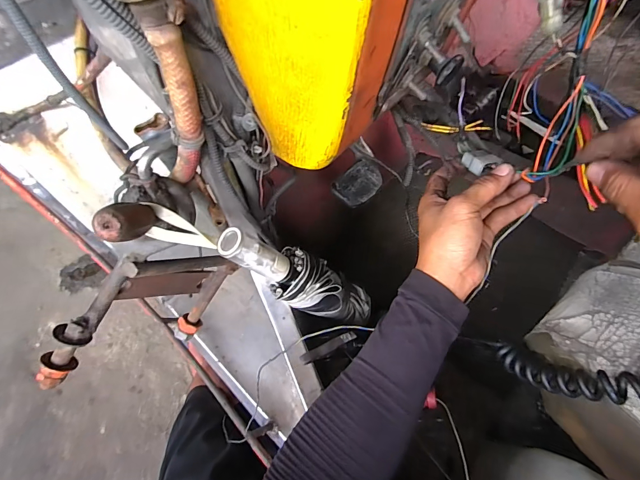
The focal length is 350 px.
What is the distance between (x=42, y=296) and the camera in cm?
137.0

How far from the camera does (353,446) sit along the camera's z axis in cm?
27.4

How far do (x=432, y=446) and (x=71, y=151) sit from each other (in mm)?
769

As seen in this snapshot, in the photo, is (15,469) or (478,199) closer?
(478,199)

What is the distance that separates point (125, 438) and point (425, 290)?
1202 millimetres

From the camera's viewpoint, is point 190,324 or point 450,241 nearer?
point 450,241

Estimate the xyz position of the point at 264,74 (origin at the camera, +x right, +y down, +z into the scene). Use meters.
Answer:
(-0.041, -0.121, 0.263)

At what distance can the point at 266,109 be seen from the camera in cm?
30.1

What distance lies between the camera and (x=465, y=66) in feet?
3.312

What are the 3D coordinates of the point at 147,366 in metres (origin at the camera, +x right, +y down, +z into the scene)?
(-0.599, 0.442, 1.214)

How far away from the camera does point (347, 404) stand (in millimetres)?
289

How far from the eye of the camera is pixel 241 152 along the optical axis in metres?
0.330

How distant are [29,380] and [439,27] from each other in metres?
1.550

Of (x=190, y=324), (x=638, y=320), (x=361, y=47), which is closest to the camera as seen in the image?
(x=361, y=47)

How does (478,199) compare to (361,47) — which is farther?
(478,199)

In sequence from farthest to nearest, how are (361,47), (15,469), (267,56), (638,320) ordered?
1. (15,469)
2. (638,320)
3. (267,56)
4. (361,47)

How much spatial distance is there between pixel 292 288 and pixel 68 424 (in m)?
1.186

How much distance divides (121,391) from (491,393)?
1.156m

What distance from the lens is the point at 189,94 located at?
10.14 inches

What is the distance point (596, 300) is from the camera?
0.979ft

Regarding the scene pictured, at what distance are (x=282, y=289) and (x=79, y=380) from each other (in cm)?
117.2

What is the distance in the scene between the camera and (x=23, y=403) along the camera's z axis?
1.173m

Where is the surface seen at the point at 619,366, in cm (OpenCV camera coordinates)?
(23.3, 9.9, 25.8)
